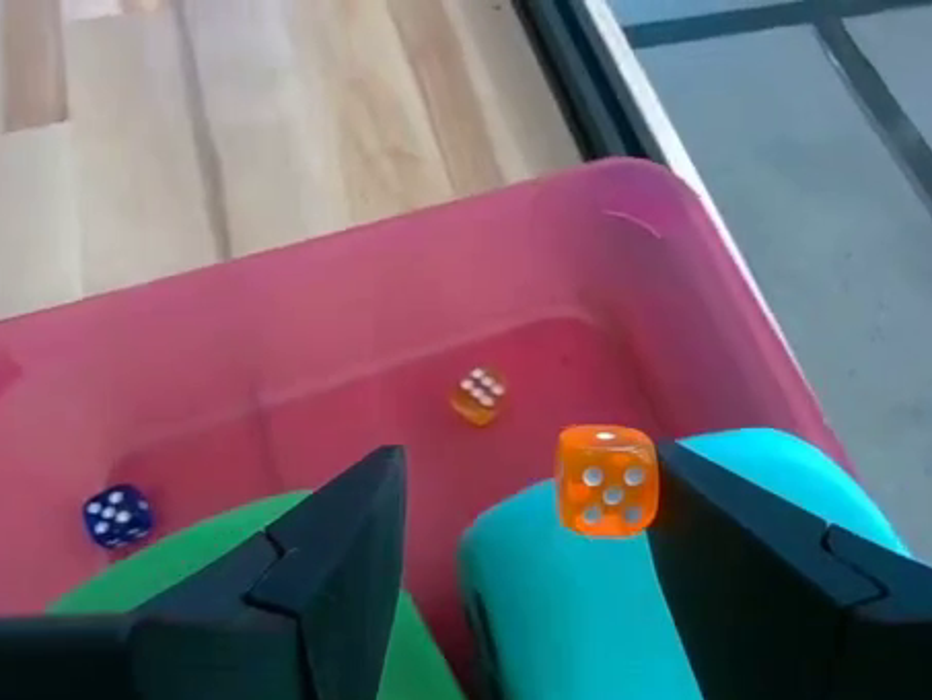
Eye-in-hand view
(1) Treated as a south-up map, would the teal die near x=581, y=616 lie to the south of the small orange die near x=607, y=480?
Solution: No.
(2) If the image were rotated 180 degrees in its own plane, which side of the small orange die near x=607, y=480 would the small blue die near x=118, y=513 be on, left or right?
Solution: Right.
(3) When painting this scene from back to front, would the small blue die near x=118, y=513 be painted before the teal die near x=581, y=616?
Solution: Yes.
(4) From the camera's view, to catch the teal die near x=581, y=616 before it topples sideways into the small blue die near x=118, y=513, put the support on its left or right side?
Solution: Left.
